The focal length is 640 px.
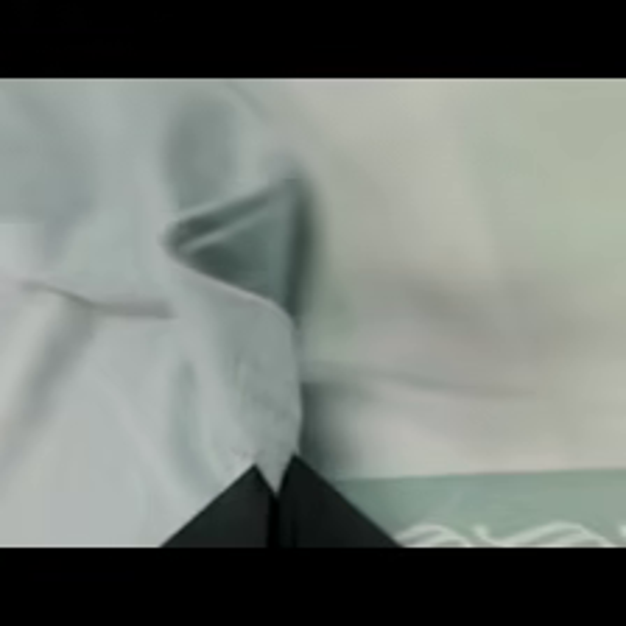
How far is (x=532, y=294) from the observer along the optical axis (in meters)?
0.152

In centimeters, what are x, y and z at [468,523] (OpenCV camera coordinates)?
(5.7, 5.1, 18.6)

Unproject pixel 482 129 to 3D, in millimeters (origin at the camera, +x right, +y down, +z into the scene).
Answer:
(47, -49, 144)

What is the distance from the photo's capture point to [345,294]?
18.1cm

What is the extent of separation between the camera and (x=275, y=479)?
0.177m

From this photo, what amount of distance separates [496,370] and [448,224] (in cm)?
3.9

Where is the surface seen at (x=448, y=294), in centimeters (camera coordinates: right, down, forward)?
(4.5, -1.4, 16.3)

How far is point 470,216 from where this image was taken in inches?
6.00

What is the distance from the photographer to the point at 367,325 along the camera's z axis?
0.593 feet

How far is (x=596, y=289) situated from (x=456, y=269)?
32 millimetres

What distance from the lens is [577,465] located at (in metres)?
0.162

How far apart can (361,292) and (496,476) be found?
63 mm

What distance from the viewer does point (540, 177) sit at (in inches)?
5.51

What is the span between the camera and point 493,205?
0.149m

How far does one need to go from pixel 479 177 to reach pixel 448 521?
100 millimetres

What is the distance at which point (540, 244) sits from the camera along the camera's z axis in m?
0.146

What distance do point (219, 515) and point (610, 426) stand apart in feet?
0.312

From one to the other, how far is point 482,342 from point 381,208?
0.141 feet
